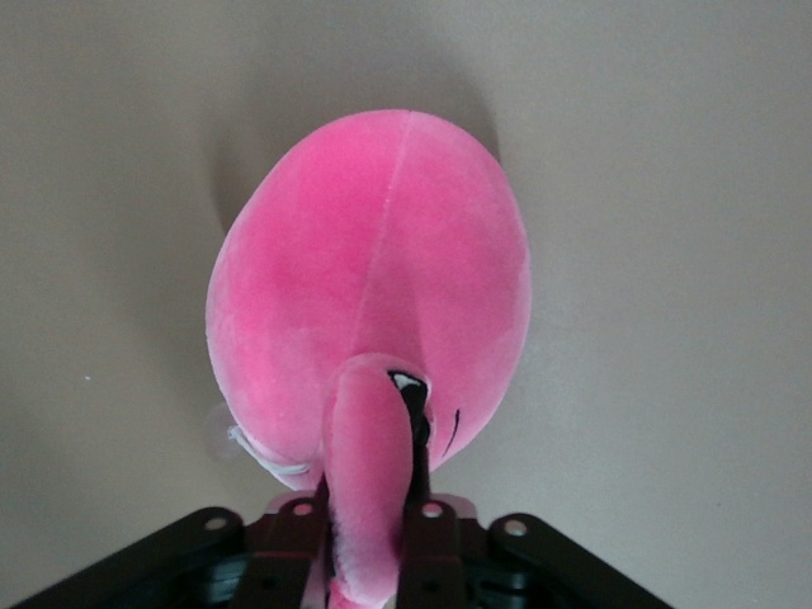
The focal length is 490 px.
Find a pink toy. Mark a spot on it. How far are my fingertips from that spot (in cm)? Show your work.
Where the fingertips would meet: at (378, 495), depth ≈ 16.4 cm
Pink toy: at (371, 278), depth ≈ 17.1 cm
Forward = object depth - fingertip depth = 17.1 - 16.4 = 0.7 cm
Right of the fingertips ≈ -0.3 cm
Down from the fingertips ≈ -7.3 cm
Distance = sqrt(forward^2 + right^2 + down^2) = sqrt(0.7^2 + (-0.3)^2 + (-7.3)^2) = 7.3 cm
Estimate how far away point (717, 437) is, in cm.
33.1
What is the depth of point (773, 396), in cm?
31.1
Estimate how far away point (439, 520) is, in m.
0.116
